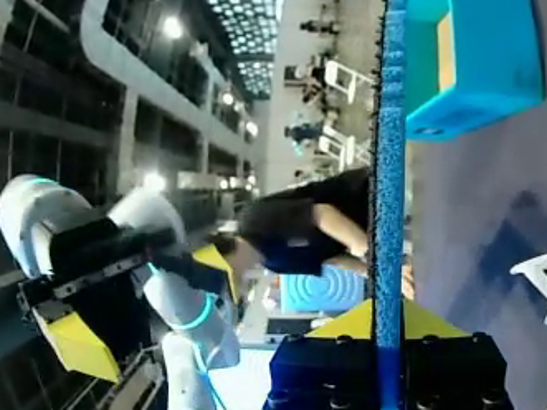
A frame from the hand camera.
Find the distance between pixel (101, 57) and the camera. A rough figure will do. 4.9 metres
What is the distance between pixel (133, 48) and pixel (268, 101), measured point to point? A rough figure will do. 3.0 metres
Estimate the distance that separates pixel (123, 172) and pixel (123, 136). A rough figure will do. 0.6 metres
